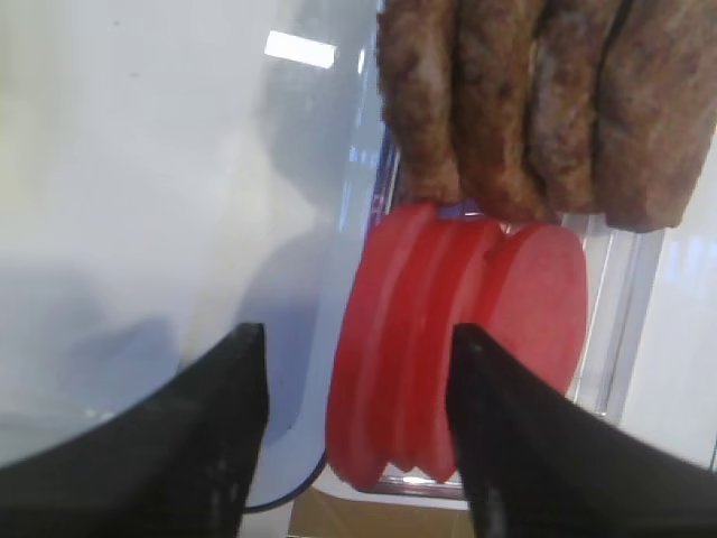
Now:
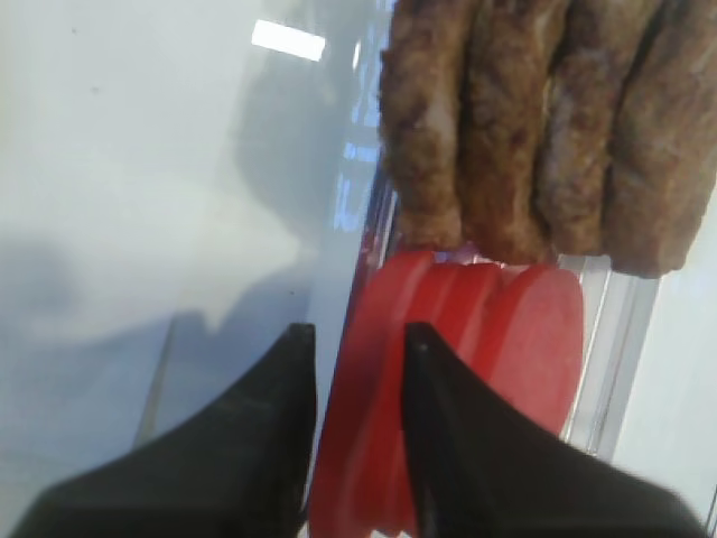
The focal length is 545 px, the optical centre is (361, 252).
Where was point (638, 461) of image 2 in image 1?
[648, 421]
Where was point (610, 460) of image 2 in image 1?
[619, 419]
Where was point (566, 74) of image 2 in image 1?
[549, 36]
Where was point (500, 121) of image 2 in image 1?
[487, 76]
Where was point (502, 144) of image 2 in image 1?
[490, 97]
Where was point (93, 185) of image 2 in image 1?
[132, 160]
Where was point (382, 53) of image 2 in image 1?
[378, 17]
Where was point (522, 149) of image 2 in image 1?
[509, 102]
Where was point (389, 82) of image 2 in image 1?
[385, 40]
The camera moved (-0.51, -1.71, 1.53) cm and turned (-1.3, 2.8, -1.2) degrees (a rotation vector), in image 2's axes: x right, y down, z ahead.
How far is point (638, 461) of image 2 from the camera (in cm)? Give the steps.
Same point in image 1: (648, 421)
Lens distortion: small
Without the rotation = (648, 421) rotated by (1.3, -2.8, 1.2) degrees = (610, 409)
Shift in y = 409 - 461 = -52 px
Pixels from centre = 409 - 252 = 157 px
Depth = (focal length * move down - pixels from centre * move ahead) / shift = (545 * (-1.71) - 157 * 1.53) / (-52) = (-931.95 - 240.21) / (-52) = -1172.16 / (-52) = 22.5 cm
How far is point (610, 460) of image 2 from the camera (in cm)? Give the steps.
Same point in image 1: (619, 419)
Lens distortion: small
Without the rotation = (619, 419) rotated by (1.3, -2.8, 1.2) degrees = (582, 407)
Shift in y = 407 - 460 = -53 px
Pixels from centre = 407 - 252 = 155 px
Depth = (focal length * move down - pixels from centre * move ahead) / shift = (545 * (-1.71) - 155 * 1.53) / (-53) = (-931.95 - 237.15) / (-53) = -1169.1 / (-53) = 22.1 cm
